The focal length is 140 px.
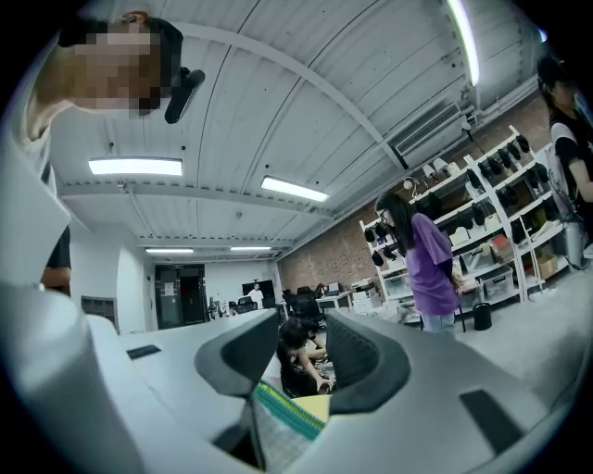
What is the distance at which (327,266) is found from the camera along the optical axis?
3.955m

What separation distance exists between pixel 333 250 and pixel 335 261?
0.319 metres

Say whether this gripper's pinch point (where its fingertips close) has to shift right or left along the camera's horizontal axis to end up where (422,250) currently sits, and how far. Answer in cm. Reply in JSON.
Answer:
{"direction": "right", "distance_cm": 72.8}

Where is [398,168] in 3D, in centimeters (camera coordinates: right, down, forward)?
(196.1, -144.3, 221.7)

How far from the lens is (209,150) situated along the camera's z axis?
4.755 ft

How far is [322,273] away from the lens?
13.418ft

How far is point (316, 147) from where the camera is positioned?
6.026 feet

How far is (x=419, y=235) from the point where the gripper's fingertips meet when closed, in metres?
0.924

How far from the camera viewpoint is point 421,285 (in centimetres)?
66.4

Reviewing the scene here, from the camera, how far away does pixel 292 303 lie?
3929mm

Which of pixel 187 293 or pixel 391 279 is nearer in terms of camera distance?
pixel 391 279

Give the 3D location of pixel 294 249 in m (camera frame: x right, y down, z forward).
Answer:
(-0.157, 0.282, 4.899)

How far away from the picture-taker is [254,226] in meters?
3.647

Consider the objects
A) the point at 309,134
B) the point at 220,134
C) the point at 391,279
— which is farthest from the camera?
the point at 391,279

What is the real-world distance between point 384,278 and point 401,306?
54.0 centimetres

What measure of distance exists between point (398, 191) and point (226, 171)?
3.198 m

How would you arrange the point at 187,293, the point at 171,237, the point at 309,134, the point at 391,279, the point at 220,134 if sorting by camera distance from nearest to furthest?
the point at 220,134, the point at 309,134, the point at 391,279, the point at 171,237, the point at 187,293

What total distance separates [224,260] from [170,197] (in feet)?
9.991

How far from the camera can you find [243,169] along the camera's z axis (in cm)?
192.1

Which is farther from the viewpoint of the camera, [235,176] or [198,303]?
[198,303]

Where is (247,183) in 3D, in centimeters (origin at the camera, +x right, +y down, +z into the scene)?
(-86.5, -98.6, 221.3)

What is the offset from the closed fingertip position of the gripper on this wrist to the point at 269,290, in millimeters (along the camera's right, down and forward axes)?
(-1009, 1630, 4533)

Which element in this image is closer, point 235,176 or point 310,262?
point 235,176

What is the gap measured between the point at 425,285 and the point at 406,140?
7.360ft

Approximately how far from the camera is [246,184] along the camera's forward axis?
222.9cm

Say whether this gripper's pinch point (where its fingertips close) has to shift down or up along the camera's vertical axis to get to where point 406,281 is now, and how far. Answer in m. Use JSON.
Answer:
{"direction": "down", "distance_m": 0.562}

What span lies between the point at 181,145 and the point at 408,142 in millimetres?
3208
